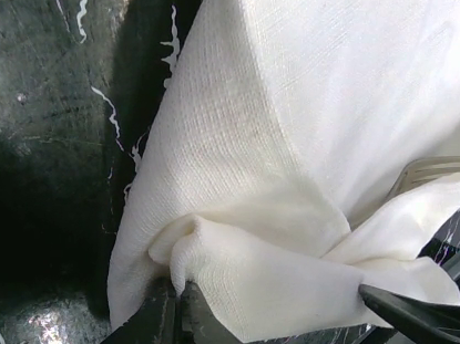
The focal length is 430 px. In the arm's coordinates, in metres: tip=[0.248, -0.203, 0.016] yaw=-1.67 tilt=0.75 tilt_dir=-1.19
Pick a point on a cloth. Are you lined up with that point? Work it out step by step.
Cloth: at (324, 76)
Spot straight below the gripper: (171, 281)
Error right in the picture ≈ 0.067 m
Error up in the picture ≈ 0.063 m
Picture right, in the arm's axes = (cos(yaw), sin(yaw)) = (cos(-1.67), sin(-1.67)) = (-0.099, -0.995)
Picture up, in the arm's axes = (-sin(yaw), cos(yaw)) = (0.995, -0.099)
Move = error right · picture right + error up · picture up = 0.067 · (-0.099, -0.995) + 0.063 · (0.995, -0.099) = (0.056, -0.073) m
Target = tip + move = (0.248, -0.203) + (0.056, -0.073) = (0.304, -0.276) m
Distance to move = √(0.056² + (-0.073)²) = 0.092 m
Lined up (within 0.02 m)? 0.092 ≥ 0.02, so no
